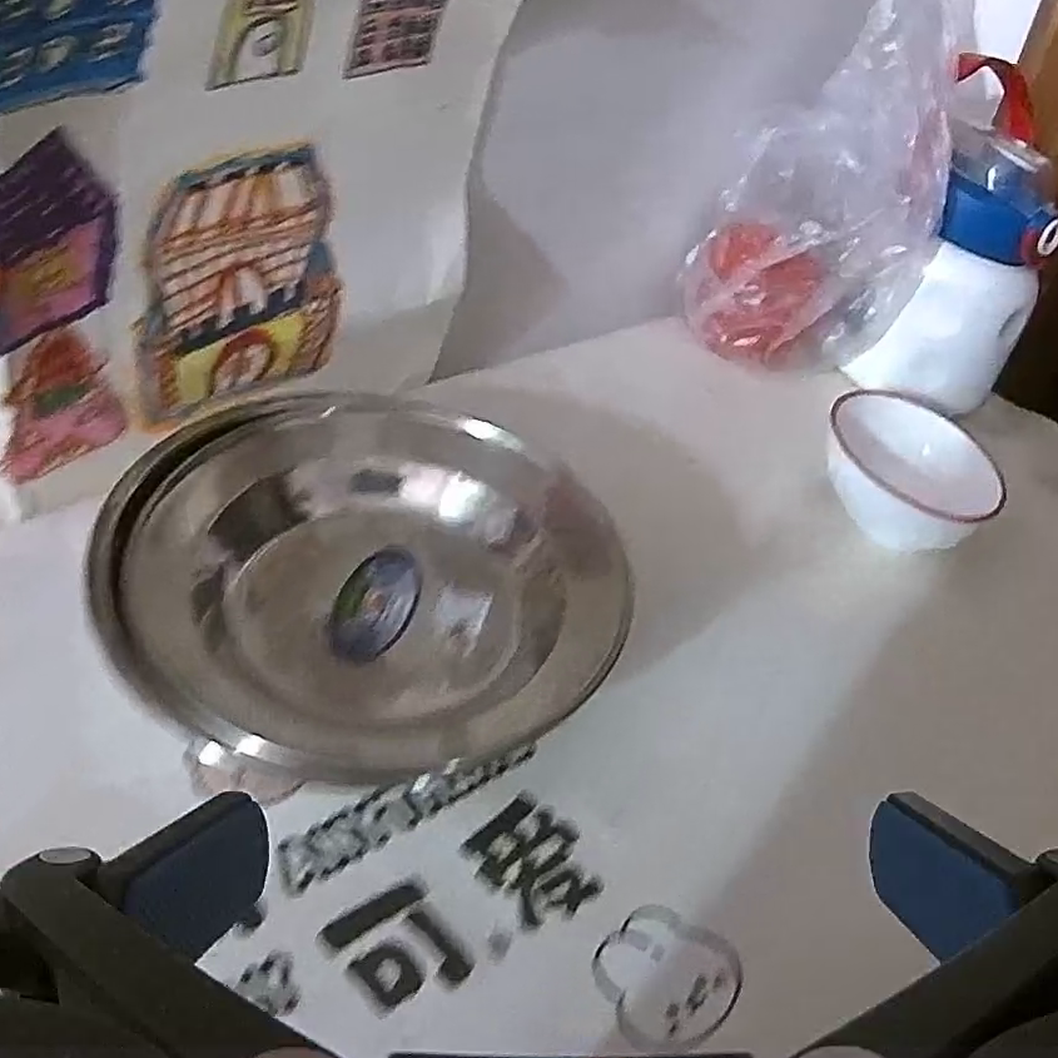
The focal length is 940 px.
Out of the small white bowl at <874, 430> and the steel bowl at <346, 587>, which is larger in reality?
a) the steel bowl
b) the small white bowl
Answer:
a
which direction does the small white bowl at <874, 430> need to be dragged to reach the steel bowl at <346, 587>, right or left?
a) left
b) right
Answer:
a
